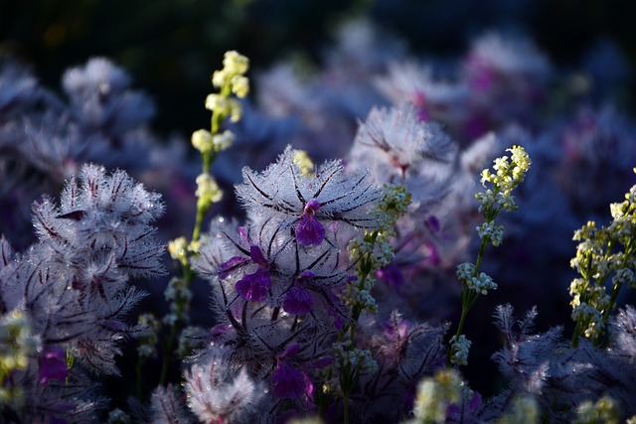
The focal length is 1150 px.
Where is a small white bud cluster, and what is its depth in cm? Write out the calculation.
Location: (212, 140)
Opposite edges: (192, 141), (234, 140)
Apparent size = √((234 - 192)² + (141 - 140)²) = 42 px
Actual size ≈ 1.2 cm
Depth = focal length · actual size / apparent size = 1150 · 1.2 / 42 = 32.9 cm
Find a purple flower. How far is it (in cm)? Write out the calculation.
Location: (255, 279)
Opposite edges: (251, 300), (259, 247)
Apparent size = √((259 - 251)² + (300 - 247)²) = 54 px
Actual size ≈ 1.3 cm
Depth = focal length · actual size / apparent size = 1150 · 1.3 / 54 = 27.7 cm
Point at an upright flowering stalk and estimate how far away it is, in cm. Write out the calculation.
Location: (206, 182)
Opposite edges: (161, 378), (236, 54)
Apparent size = √((236 - 161)² + (378 - 54)²) = 333 px
Actual size ≈ 9.4 cm
Depth = focal length · actual size / apparent size = 1150 · 9.4 / 333 = 32.5 cm
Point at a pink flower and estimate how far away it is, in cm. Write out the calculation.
Location: (310, 225)
Opposite edges: (309, 245), (311, 201)
Apparent size = √((311 - 309)² + (245 - 201)²) = 44 px
Actual size ≈ 1.1 cm
Depth = focal length · actual size / apparent size = 1150 · 1.1 / 44 = 28.8 cm
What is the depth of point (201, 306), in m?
0.42
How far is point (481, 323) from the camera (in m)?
0.43
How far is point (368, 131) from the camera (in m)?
0.34
